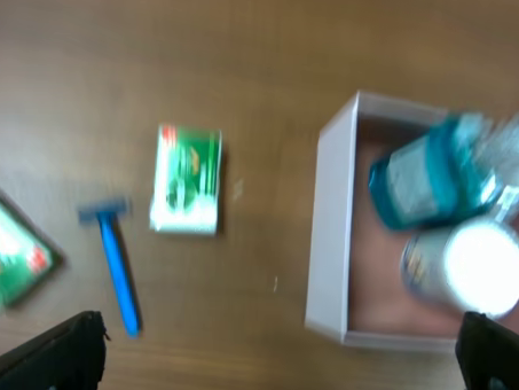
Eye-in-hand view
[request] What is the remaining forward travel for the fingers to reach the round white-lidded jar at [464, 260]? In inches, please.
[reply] 7.5 in
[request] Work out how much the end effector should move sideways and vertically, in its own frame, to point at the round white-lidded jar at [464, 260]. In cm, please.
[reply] right 15.5 cm, down 11.5 cm
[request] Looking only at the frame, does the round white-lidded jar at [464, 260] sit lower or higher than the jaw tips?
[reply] higher
